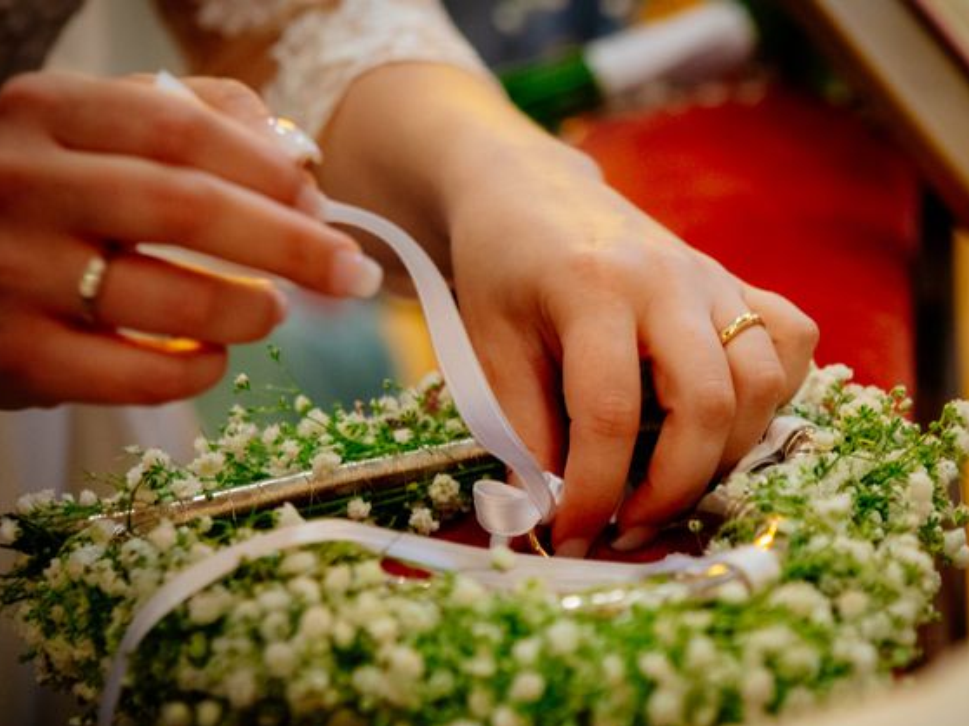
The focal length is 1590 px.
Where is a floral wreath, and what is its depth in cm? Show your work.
Location: (457, 629)
Edge pixels: (19, 629), (964, 560)
Size in the image = √((964 - 19)² + (629 - 560)²) = 948 px
Actual size ≈ 22.8 cm
Distance from the camera = focal length × actual size / size in the image = 1590 × 22.8 / 948 = 38.2 cm
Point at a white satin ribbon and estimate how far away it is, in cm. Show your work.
Location: (462, 376)
Edge pixels: (351, 205), (539, 521)
Size in the image = √((539 - 351)² + (521 - 205)²) = 368 px
Actual size ≈ 10.0 cm
Distance from the camera = focal length × actual size / size in the image = 1590 × 10.0 / 368 = 43.2 cm
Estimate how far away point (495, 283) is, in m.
0.462
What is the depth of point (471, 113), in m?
0.552
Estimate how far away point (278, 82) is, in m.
0.642
